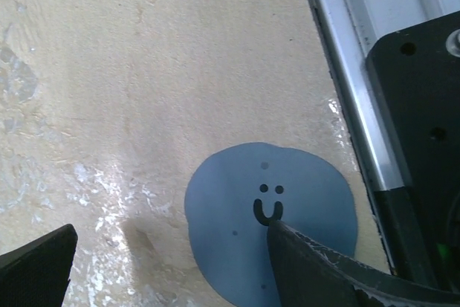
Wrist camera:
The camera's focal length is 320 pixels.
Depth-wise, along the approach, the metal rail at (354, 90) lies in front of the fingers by 5.3 cm.
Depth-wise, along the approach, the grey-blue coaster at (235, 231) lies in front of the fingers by 0.6 cm.
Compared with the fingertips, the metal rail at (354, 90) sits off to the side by 8.7 cm to the right.
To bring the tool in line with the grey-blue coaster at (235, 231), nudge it right.
